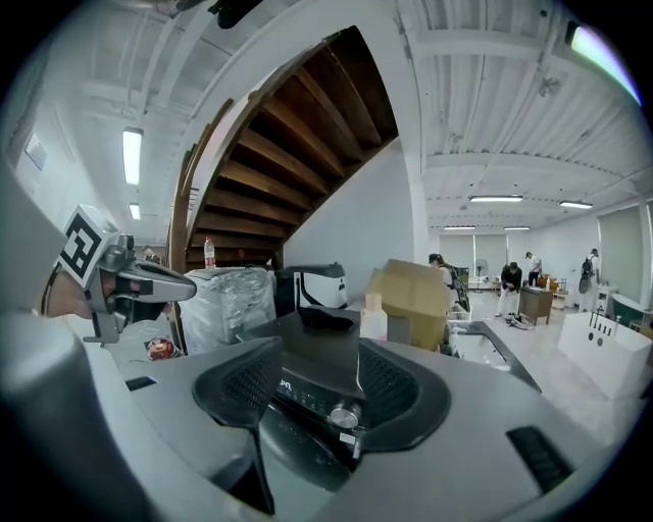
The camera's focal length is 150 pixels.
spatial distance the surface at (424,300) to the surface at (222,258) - 80 inches
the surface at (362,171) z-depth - 62 inches
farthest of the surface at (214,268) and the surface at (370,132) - The surface at (370,132)
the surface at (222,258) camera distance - 65 inches
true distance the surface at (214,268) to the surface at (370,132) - 71 inches
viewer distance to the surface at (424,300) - 34 inches
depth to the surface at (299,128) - 36 inches
